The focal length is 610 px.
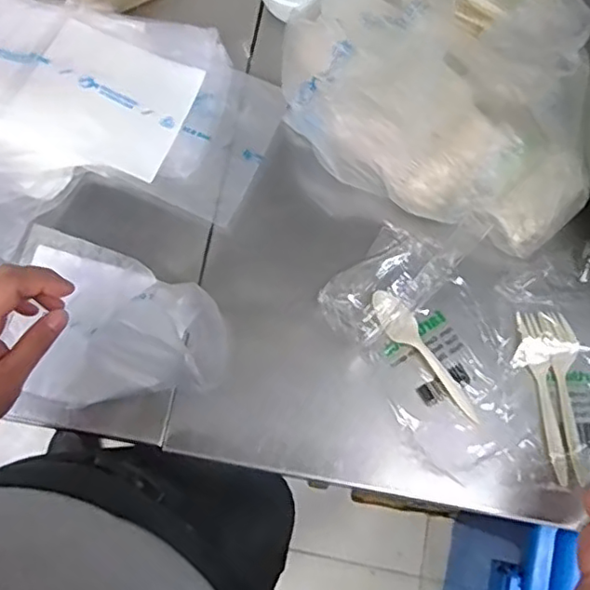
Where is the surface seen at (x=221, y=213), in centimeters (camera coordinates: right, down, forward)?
(-7.1, -7.9, 58.3)

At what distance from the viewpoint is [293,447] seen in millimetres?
524

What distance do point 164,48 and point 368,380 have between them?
0.39 m

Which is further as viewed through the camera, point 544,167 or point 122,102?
point 122,102

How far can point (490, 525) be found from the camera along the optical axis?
1273 millimetres

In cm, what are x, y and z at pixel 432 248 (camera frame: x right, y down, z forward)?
(12.4, -4.3, 55.3)

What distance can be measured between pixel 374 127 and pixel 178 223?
20.8 cm

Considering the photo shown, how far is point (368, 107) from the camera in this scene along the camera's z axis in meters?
0.50

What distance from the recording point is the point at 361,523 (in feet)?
4.41

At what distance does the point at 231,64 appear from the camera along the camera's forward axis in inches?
23.84

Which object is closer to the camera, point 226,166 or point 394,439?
point 394,439

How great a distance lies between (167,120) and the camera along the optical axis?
23.23 inches

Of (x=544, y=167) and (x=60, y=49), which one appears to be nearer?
(x=544, y=167)

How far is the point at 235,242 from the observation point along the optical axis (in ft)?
1.90

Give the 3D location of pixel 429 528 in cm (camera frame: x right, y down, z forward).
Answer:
(28.6, 49.6, 131.8)

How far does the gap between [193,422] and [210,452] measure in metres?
0.03

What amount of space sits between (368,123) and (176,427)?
1.023ft

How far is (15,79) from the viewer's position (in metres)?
0.58

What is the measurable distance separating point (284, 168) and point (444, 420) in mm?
281

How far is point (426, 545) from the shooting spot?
51.61 inches

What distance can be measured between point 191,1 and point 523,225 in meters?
0.43
